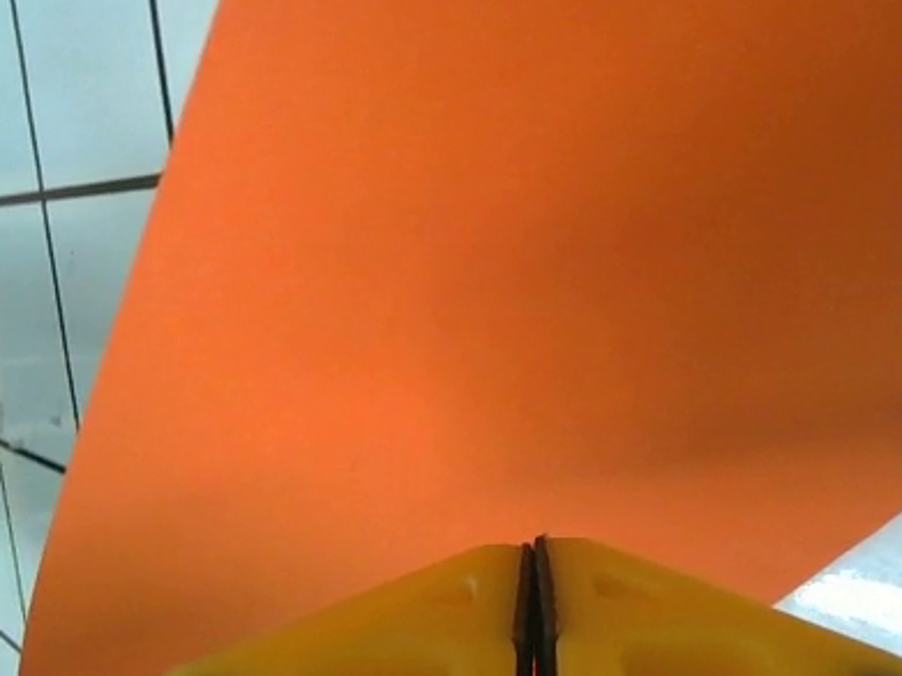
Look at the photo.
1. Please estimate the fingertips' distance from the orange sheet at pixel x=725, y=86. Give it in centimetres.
Distance is 6.9 centimetres.
